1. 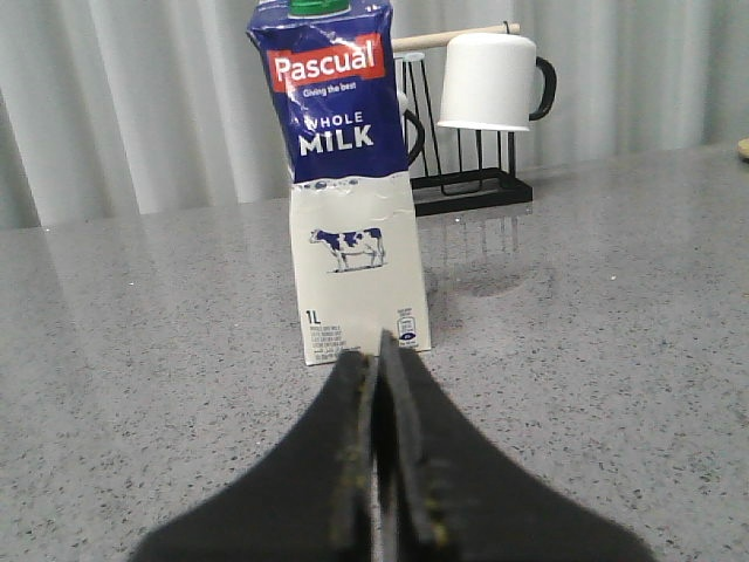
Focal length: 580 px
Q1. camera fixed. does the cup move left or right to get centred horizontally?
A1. left

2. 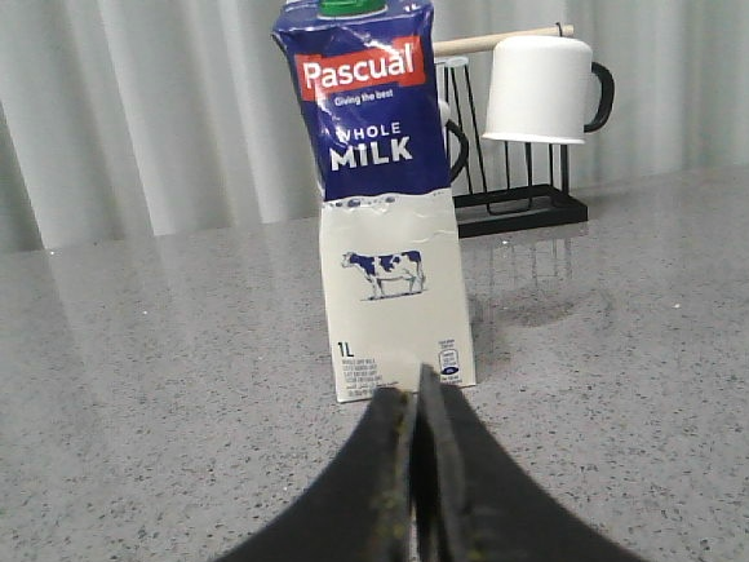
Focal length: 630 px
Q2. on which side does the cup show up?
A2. right

